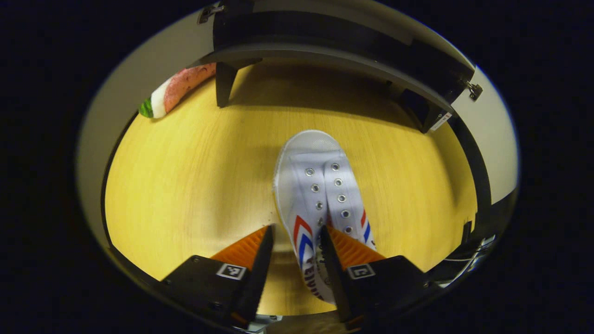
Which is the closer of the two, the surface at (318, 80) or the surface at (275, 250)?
the surface at (275, 250)
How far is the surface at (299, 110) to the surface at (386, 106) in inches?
8.8 inches
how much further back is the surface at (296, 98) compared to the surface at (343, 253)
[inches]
5.8 inches
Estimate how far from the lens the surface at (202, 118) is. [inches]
7.9 inches
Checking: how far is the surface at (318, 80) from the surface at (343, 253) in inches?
14.2 inches
